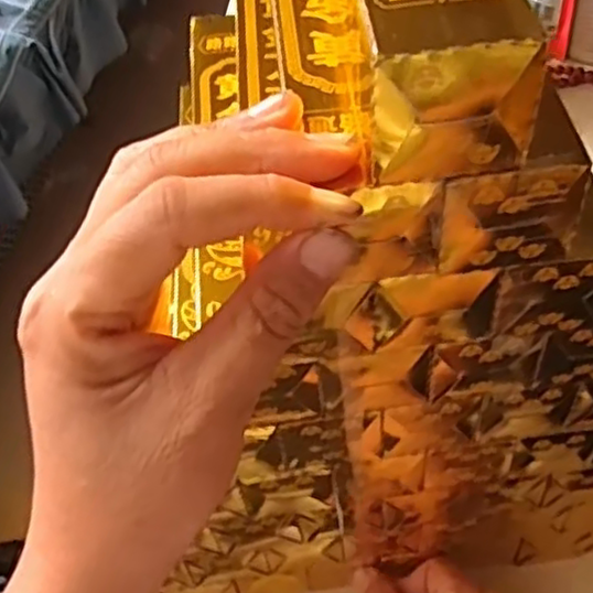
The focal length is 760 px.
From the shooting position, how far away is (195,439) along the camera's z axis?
0.671 ft

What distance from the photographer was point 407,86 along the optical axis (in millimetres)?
179

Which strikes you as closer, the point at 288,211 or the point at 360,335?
the point at 288,211

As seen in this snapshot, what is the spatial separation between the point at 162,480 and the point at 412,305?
0.10 m

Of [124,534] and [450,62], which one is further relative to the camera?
[124,534]

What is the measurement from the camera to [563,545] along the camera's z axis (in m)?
0.46

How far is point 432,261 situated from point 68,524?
12.7 cm

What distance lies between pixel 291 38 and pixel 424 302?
0.331 feet

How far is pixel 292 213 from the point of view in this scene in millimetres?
195

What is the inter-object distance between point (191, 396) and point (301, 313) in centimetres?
3.6

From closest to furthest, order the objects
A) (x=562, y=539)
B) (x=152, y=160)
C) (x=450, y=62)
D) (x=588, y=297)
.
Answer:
(x=450, y=62)
(x=152, y=160)
(x=588, y=297)
(x=562, y=539)

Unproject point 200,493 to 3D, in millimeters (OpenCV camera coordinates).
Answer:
(-26, 53, 216)

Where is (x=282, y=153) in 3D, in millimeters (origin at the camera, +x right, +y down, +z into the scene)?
(-4, -39, 203)

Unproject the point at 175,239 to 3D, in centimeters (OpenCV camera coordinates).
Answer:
(-3.0, -1.4, 18.9)

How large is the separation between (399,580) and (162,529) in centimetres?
28.2

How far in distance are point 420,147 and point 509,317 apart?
94 millimetres

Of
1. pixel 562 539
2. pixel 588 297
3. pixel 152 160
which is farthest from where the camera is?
pixel 562 539

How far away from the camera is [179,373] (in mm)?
206

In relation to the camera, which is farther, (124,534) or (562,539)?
(562,539)

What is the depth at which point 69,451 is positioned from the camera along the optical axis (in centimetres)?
20.7

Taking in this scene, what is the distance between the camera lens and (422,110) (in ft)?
0.61

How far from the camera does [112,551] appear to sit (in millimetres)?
215

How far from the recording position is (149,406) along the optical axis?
20.5 cm
